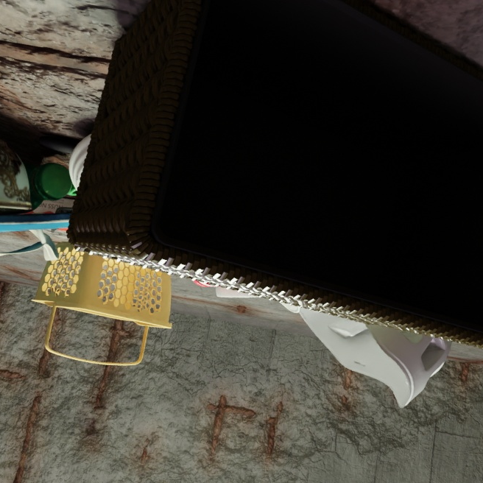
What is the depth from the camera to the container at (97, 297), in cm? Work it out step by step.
Edge pixels: (32, 299), (171, 298)
True size across the view ≈ 20.8 cm
Size in the image = √((171 − 32)² + (299 − 298)²) = 139 px
Focal length ≈ 680 px
Distance from the camera = focal length × true size ÷ size in the image = 680 × 20.8 ÷ 139 = 101.8 cm
